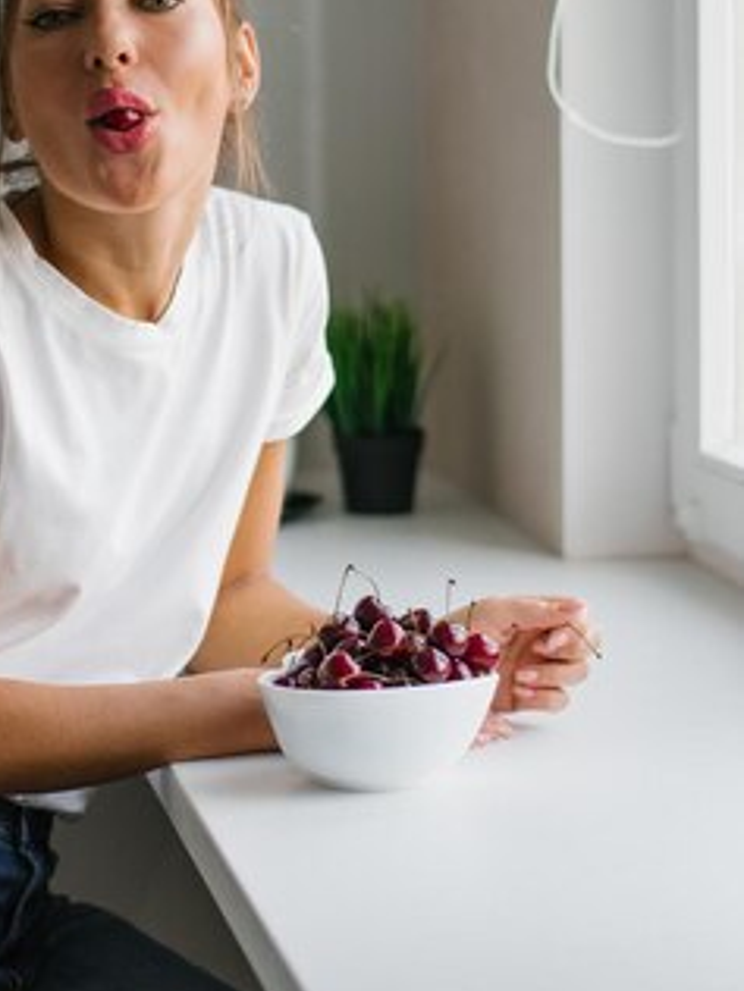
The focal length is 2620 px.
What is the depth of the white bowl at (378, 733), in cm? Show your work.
Edge pixels: (263, 699), (494, 698)
Real size: about 12.3 cm
Apparent size = sqrt((494 - 263)^2 + (699 - 698)^2) = 231 px
Depth = focal length * real size / apparent size = 2620 * 12.3 / 231 = 139.5 cm
